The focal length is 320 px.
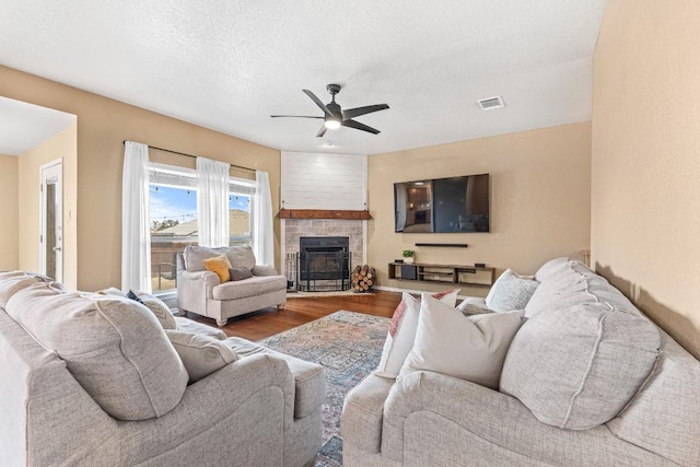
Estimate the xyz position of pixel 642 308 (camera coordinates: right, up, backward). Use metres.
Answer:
(1.23, -0.32, -1.36)

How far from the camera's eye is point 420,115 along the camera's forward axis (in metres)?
4.28

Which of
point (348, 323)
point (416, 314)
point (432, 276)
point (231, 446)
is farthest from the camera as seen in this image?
point (432, 276)

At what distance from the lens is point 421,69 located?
3.07 meters

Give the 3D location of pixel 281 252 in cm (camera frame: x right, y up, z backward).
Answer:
(-128, -35, -609)

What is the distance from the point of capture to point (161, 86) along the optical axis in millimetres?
3443

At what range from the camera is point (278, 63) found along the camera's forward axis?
2.96m

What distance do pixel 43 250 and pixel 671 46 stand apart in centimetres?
652

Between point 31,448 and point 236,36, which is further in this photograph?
point 236,36

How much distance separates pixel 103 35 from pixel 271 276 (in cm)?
323

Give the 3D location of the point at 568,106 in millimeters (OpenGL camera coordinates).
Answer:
(2677, 1557, -3973)

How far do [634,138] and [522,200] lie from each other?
145 inches

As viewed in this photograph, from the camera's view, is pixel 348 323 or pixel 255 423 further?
pixel 348 323

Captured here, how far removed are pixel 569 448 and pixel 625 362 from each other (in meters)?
0.28

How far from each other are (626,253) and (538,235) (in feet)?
11.5

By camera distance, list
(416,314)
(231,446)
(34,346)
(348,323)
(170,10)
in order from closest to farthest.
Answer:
(34,346) < (231,446) < (416,314) < (170,10) < (348,323)

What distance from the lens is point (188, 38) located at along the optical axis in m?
2.58

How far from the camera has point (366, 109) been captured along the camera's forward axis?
327cm

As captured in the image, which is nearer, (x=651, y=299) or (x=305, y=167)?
(x=651, y=299)

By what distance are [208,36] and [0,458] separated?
2.73 metres

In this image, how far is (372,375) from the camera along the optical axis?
1.44 meters

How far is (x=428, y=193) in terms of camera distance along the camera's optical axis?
5.66 meters

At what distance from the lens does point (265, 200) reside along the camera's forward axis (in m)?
5.67
